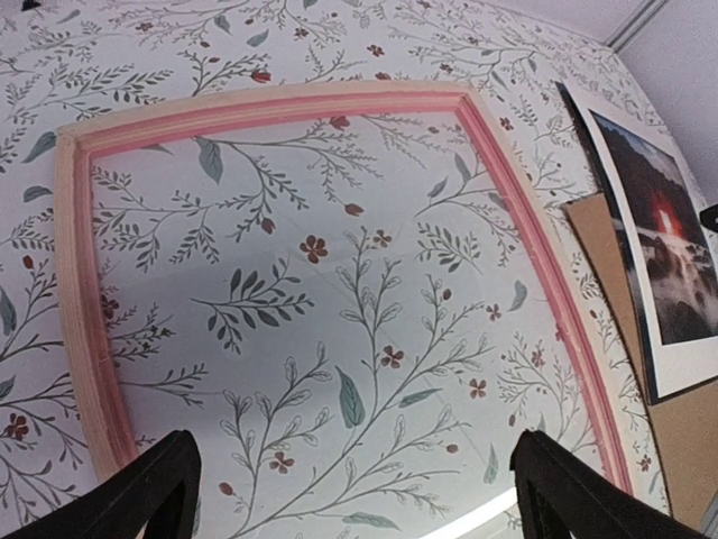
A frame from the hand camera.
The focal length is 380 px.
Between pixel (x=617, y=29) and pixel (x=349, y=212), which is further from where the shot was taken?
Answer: Pixel (x=617, y=29).
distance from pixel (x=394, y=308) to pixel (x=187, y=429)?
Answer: Approx. 13.8 cm.
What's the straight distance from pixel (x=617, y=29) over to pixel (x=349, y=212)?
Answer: Approx. 77.6 cm.
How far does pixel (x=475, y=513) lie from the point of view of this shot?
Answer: Approx. 19.6 cm.
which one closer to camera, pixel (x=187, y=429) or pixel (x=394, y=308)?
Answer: Pixel (x=187, y=429).
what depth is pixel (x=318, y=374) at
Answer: Approx. 20.3 cm.
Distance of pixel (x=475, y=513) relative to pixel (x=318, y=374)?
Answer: Approx. 13.5 cm.
